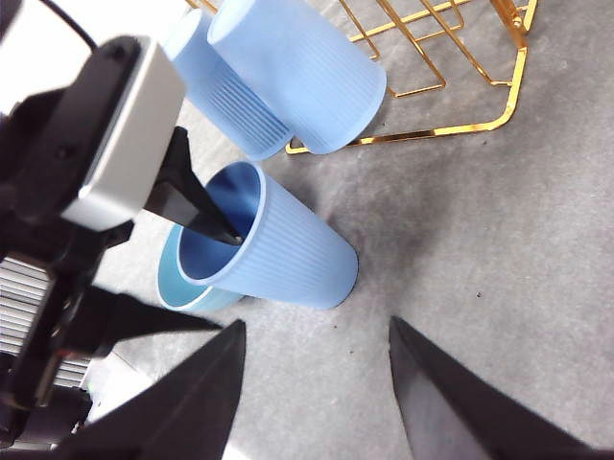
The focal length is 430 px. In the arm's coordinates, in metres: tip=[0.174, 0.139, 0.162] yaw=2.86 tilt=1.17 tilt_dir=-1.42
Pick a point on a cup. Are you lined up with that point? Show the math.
Cup: at (218, 91)
Where the gripper would land if lowered vertically: (526, 419)
Offset right in the picture ≈ -0.119 m
Offset up in the picture ≈ 0.232 m
Picture right, in the arm's axes = (cos(yaw), sin(yaw)) = (cos(2.86), sin(2.86)) = (-0.961, 0.278)
Picture up, in the arm's axes = (-sin(yaw), cos(yaw)) = (-0.278, -0.961)
Move = offset right * picture right + offset up * picture up = -0.119 * (-0.961, 0.278) + 0.232 * (-0.278, -0.961) = (0.050, -0.256) m
Goal = tip + move = (0.174, 0.139) + (0.050, -0.256) = (0.224, -0.117) m
Distance to move = sqrt(0.050^2 + (-0.256)^2) = 0.261 m
Lined up (within 0.02 m)? 0.261 >= 0.02, so no
